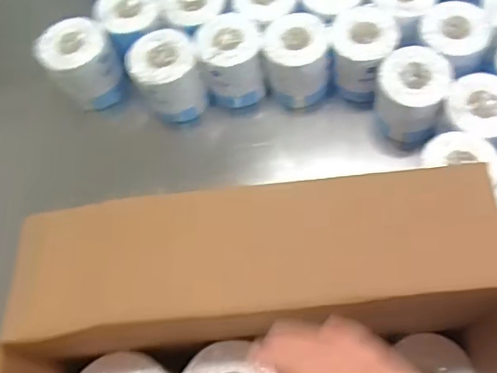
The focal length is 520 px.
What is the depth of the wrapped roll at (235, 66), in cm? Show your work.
Edges: (230, 12), (230, 108)
Actual size ≈ 15.2 cm
Size in the image = 108 − 12 = 96 px
Distance = focal length × actual size ÷ size in the image = 520 × 15.2 ÷ 96 = 82.3 cm
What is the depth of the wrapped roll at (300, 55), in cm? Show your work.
Edges: (296, 12), (296, 109)
Actual size ≈ 15.2 cm
Size in the image = 109 − 12 = 97 px
Distance = focal length × actual size ÷ size in the image = 520 × 15.2 ÷ 97 = 81.5 cm
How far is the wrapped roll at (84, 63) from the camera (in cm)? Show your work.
Edges: (56, 23), (110, 106)
Actual size ≈ 15.9 cm
Size in the image = √((110 − 56)² + (106 − 23)²) = 99 px
Distance = focal length × actual size ÷ size in the image = 520 × 15.9 ÷ 99 = 83.5 cm
